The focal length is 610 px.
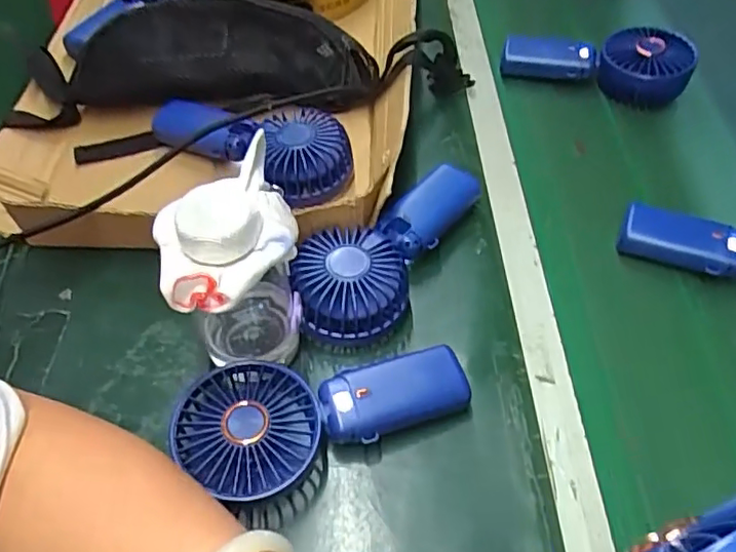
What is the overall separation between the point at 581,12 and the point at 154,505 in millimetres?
862

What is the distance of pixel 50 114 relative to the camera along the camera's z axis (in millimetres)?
551

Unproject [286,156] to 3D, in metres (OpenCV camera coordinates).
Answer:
(-0.065, -0.096, 0.495)

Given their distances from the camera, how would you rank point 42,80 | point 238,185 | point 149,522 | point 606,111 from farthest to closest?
1. point 606,111
2. point 42,80
3. point 238,185
4. point 149,522

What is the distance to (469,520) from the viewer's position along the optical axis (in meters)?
0.372

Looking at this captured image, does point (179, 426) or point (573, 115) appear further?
point (573, 115)

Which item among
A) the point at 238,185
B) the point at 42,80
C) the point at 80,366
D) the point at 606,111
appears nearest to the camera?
the point at 238,185

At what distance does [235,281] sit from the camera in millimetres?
338

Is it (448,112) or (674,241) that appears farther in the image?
(448,112)

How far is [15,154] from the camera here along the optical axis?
52.5cm

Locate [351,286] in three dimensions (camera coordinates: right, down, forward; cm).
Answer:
(-1.1, 0.7, 41.8)

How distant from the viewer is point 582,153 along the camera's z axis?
60.1 cm

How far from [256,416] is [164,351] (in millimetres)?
114

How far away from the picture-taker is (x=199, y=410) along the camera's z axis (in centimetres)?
37.3

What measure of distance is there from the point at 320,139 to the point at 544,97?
0.865ft

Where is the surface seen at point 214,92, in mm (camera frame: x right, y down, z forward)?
(-142, -169, 567)

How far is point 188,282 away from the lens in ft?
1.032

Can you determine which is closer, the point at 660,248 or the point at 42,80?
the point at 660,248

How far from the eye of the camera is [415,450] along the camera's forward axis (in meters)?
0.397

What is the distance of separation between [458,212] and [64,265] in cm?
31.8

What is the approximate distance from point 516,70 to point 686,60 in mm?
158

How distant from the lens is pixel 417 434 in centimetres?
40.2

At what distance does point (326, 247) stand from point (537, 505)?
218 mm
